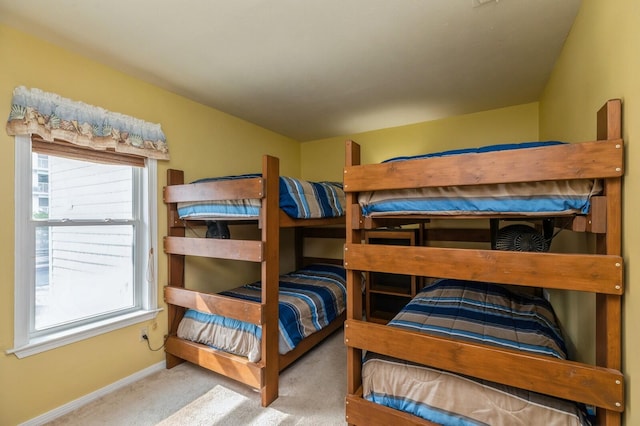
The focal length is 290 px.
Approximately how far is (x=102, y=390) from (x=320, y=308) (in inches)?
67.9

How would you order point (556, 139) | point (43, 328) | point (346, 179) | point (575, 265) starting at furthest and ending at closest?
1. point (556, 139)
2. point (43, 328)
3. point (346, 179)
4. point (575, 265)

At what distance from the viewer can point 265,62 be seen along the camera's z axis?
214cm

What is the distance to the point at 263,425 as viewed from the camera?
176 centimetres

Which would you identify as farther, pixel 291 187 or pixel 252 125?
pixel 252 125

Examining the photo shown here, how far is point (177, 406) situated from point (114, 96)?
2.28 metres

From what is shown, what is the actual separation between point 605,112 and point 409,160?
751 millimetres

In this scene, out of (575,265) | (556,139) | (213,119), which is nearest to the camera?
(575,265)

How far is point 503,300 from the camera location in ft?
7.44

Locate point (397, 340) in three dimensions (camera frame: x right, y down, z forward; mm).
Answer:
(383, 629, 1424)

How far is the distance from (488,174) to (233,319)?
189 centimetres

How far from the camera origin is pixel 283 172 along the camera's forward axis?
13.4 ft

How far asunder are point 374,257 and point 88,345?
210cm

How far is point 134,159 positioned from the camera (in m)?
2.32

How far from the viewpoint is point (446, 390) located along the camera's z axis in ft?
4.43

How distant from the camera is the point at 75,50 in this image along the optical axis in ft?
6.41

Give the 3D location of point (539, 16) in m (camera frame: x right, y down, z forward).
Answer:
(1.25, -1.12, 1.64)

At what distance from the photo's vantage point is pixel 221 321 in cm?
225

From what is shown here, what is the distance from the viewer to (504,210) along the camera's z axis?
124cm

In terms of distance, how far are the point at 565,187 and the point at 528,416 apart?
3.14ft

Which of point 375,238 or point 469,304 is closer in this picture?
point 469,304

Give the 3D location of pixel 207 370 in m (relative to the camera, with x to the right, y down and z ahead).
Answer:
(-0.93, 1.31, 2.40)

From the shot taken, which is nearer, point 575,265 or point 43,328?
point 575,265
